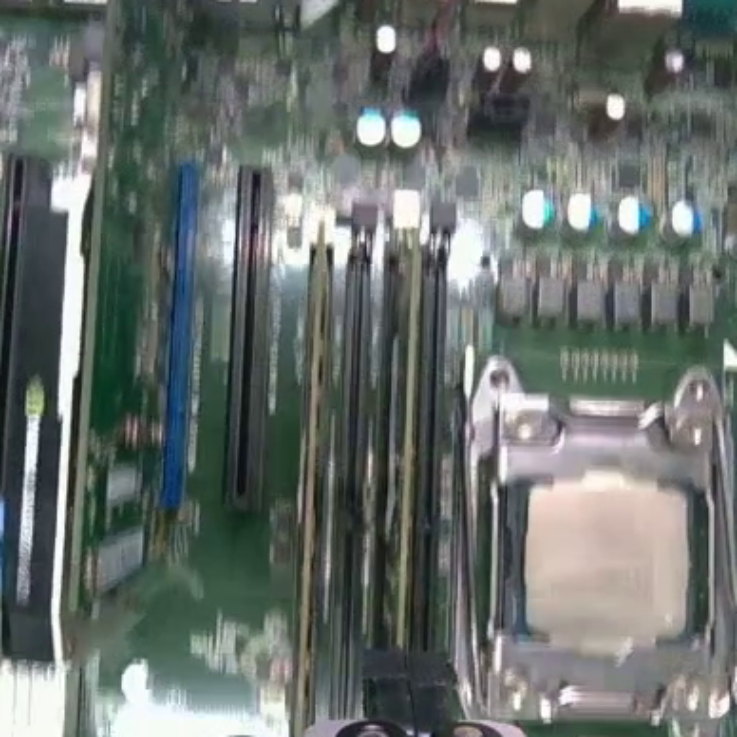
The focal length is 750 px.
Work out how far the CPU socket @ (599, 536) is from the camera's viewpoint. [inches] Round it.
8 inches
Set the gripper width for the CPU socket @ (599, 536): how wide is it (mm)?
75 millimetres
